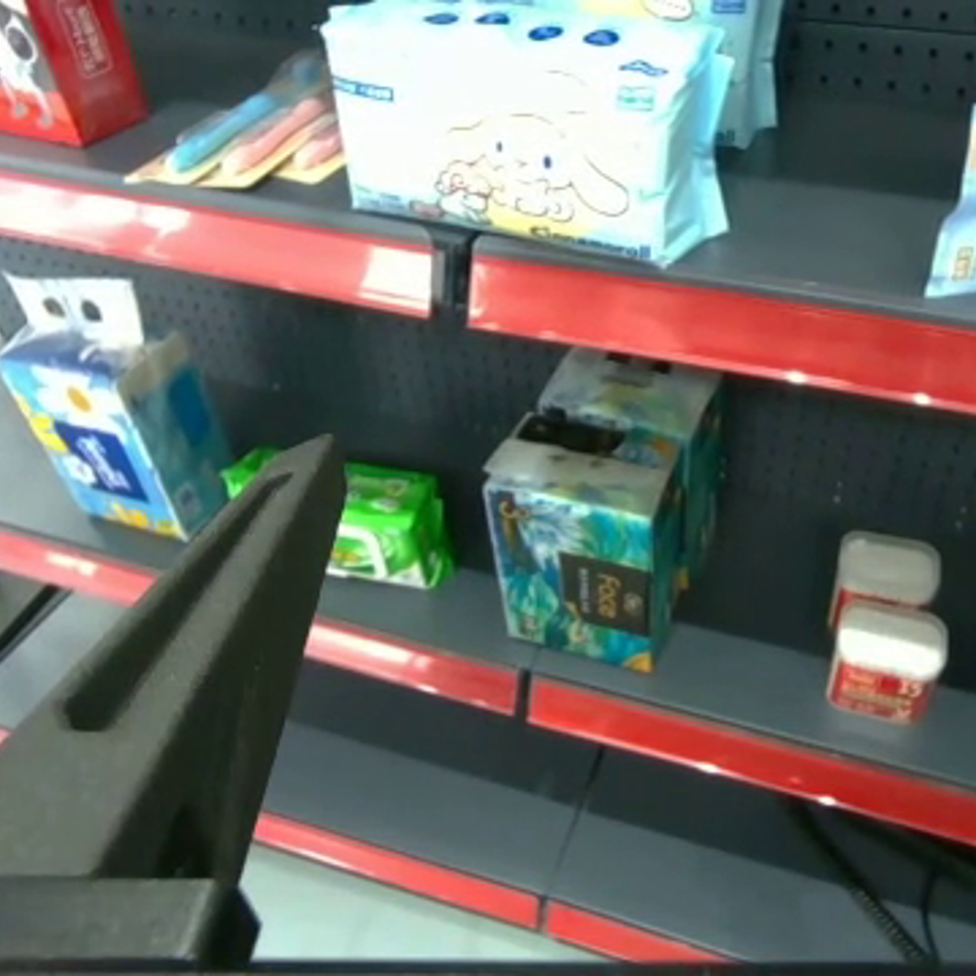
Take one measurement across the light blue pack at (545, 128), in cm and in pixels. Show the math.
Real size ≈ 20.4 cm
Edges: (336, 104), (711, 148)
Size in pixels = √((711 - 336)² + (148 - 104)²) = 378 px
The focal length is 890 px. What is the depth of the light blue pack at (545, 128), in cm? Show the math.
Depth = focal length · real size / size in pixels = 890 · 20.4 / 378 = 48.0 cm
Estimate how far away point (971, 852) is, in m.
1.006
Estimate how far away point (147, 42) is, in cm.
73.0
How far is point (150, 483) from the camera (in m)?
0.789
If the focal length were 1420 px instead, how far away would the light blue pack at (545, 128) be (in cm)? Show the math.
Depth = focal length · real size / size in pixels = 1420 · 20.4 / 378 = 76.6 cm
